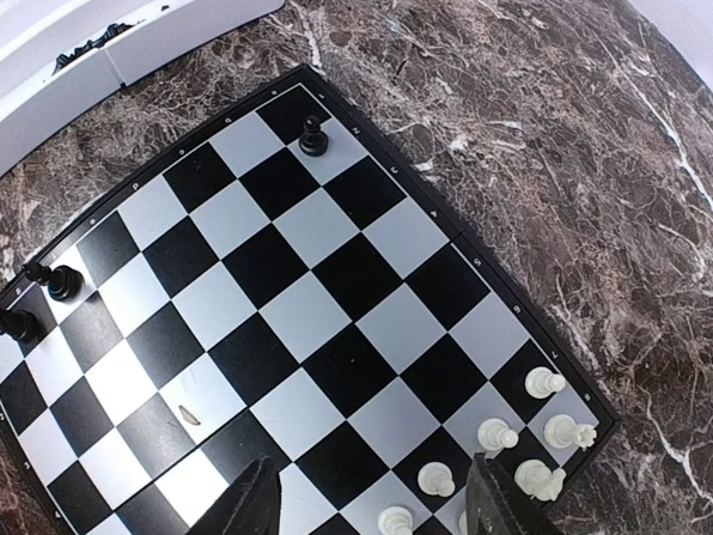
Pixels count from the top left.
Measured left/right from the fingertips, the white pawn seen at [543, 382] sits 8 cm right.
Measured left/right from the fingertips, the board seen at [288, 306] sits 4 cm left.
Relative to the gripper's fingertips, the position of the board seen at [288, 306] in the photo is higher.
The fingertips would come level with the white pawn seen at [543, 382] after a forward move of 8 cm.
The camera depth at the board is 19 cm.
